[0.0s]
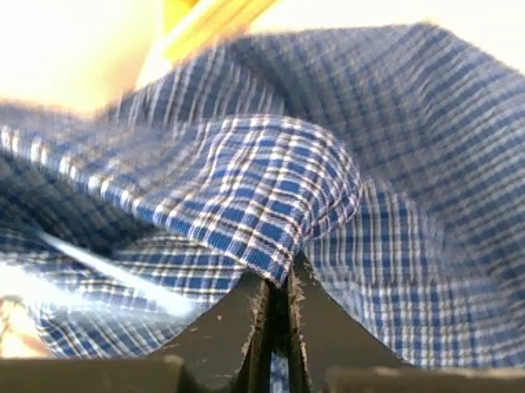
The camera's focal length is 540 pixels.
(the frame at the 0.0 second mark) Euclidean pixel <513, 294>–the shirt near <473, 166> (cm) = 5.9
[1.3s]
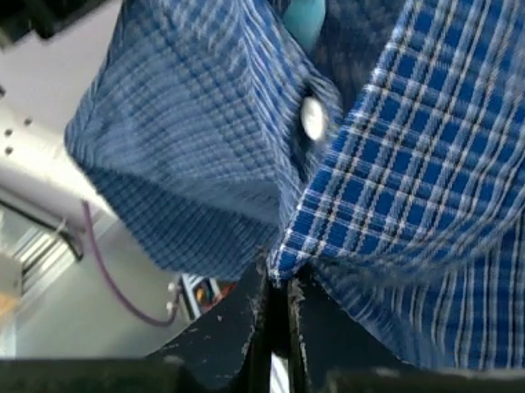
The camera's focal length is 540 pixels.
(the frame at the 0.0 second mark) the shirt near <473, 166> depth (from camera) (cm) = 23.5
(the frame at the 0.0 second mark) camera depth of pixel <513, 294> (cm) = 21.3
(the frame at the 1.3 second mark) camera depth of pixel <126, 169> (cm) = 28.5
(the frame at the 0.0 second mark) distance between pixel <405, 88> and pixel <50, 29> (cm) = 62.1
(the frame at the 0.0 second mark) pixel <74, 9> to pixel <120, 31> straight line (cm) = 6.9
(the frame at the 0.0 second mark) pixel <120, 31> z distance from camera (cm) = 77.9
